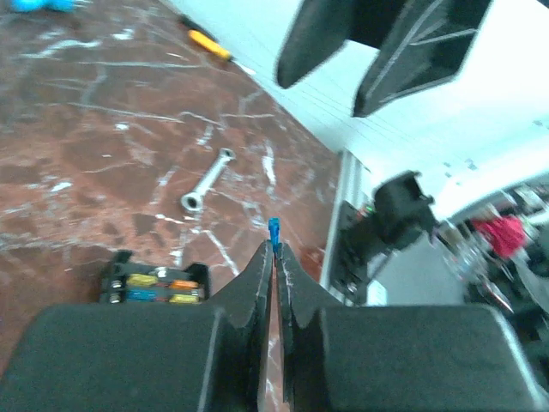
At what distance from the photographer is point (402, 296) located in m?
0.556

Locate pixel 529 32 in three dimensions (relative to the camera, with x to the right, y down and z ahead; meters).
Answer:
(0.418, -0.287, 0.547)

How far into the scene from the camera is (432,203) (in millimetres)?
420

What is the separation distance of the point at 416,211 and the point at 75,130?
397 millimetres

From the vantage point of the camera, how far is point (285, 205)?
1.612ft

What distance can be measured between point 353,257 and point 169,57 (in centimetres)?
41.7

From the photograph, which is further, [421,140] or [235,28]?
[421,140]

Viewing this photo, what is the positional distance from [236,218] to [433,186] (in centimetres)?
25.5

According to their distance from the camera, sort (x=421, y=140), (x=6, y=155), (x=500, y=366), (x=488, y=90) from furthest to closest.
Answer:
(x=421, y=140)
(x=488, y=90)
(x=6, y=155)
(x=500, y=366)

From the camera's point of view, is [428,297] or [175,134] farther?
[428,297]

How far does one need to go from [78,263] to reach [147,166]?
136 mm

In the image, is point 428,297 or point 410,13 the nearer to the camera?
point 410,13

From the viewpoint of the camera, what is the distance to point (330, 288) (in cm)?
44.9

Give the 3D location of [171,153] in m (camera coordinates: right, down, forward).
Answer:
(-0.125, -0.065, 0.402)

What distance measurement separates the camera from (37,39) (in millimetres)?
368

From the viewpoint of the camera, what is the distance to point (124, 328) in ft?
0.107

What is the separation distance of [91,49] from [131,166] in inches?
7.08

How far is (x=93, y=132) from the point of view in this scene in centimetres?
34.6

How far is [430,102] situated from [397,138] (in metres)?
0.095

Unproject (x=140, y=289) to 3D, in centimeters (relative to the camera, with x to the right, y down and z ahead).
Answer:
(-10.4, 6.3, 25.6)

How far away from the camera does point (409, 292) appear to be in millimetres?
578

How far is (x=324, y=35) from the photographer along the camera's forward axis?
153 millimetres

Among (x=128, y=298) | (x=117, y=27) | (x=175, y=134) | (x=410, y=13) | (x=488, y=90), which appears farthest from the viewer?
(x=488, y=90)
